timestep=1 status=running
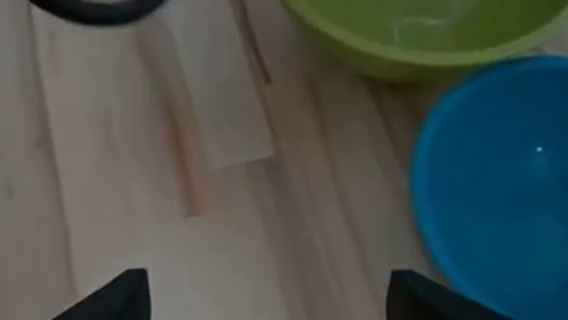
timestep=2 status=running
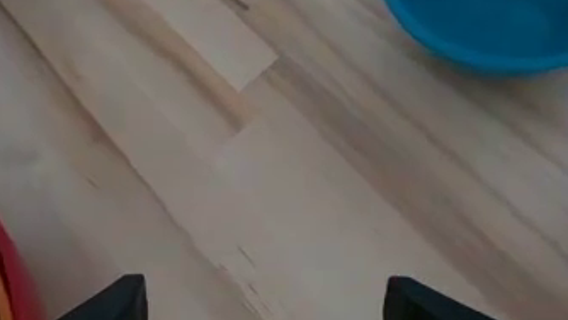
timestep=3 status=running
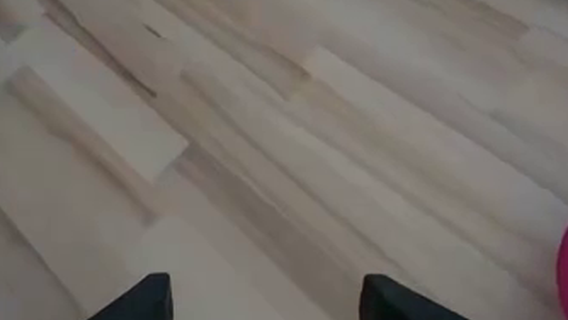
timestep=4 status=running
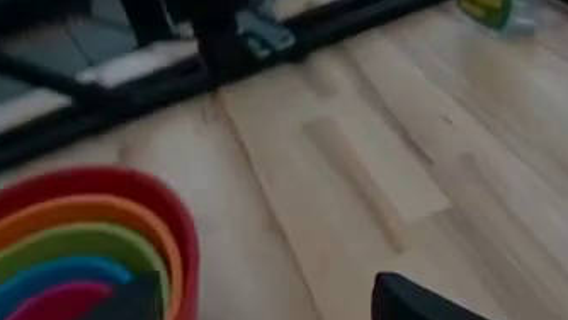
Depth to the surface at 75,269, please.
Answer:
40.0 centimeters
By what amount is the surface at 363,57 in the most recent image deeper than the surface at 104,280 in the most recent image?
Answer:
28.1 centimeters
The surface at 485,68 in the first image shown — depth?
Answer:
30.4 centimeters
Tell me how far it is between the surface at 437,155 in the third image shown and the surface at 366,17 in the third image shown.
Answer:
12.2 centimeters
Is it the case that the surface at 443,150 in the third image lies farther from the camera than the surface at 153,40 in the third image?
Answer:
Nope
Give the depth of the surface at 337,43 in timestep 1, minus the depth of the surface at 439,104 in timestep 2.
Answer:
-9.2 centimeters
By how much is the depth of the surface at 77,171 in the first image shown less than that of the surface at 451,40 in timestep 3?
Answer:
7.4 centimeters
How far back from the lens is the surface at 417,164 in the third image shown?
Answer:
37.0 centimeters
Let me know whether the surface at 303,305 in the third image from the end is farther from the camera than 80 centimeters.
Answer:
Nope
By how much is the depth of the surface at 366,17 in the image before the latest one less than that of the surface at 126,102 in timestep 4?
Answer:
24.1 centimeters
